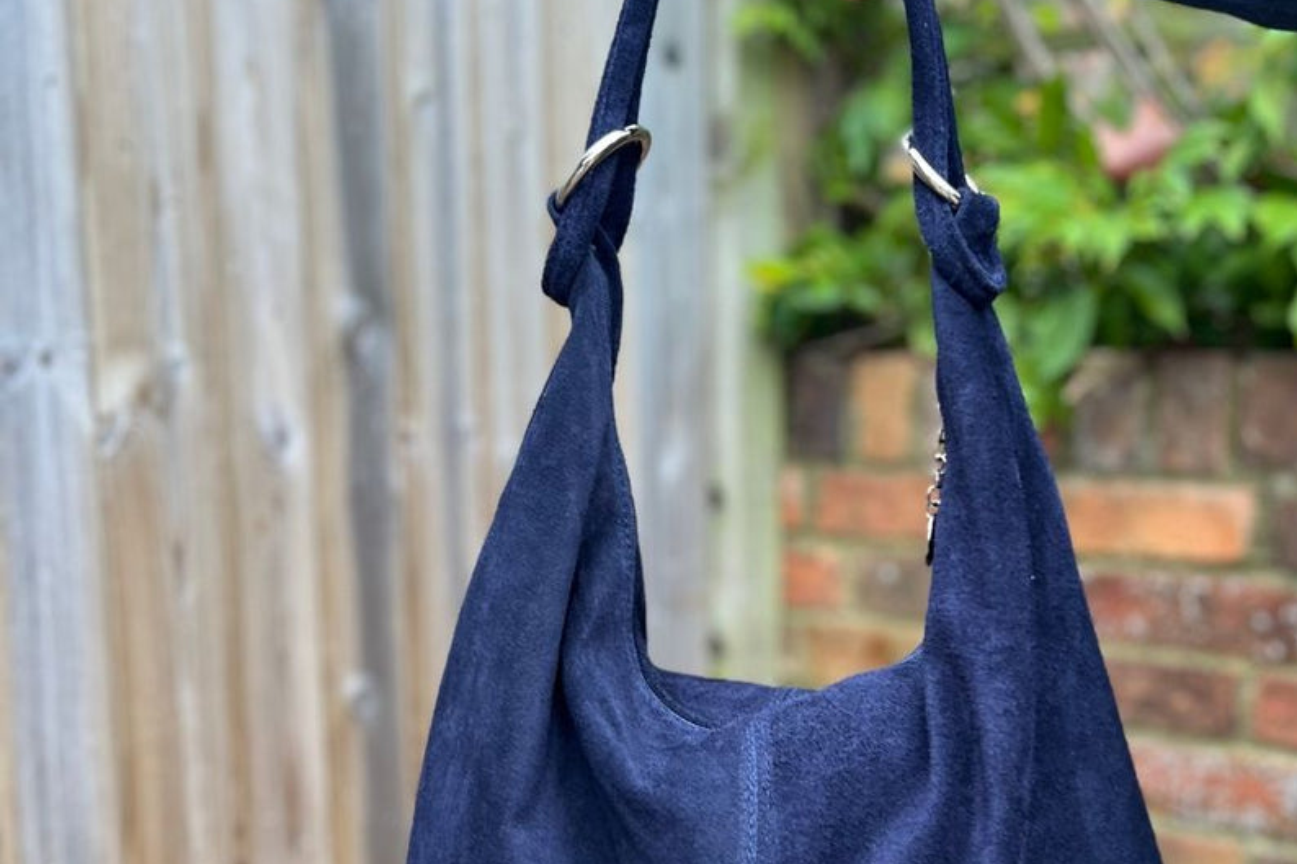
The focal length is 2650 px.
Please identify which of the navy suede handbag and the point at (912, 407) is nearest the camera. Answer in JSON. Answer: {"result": "navy suede handbag"}
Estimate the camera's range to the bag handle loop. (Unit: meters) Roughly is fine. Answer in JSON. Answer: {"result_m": 1.1}
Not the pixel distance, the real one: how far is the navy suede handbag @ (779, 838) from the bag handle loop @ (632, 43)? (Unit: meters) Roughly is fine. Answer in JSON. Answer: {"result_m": 0.3}
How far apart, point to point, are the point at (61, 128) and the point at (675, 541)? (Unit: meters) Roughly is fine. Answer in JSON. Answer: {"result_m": 0.8}
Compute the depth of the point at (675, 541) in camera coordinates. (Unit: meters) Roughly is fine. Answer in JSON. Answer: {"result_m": 2.3}
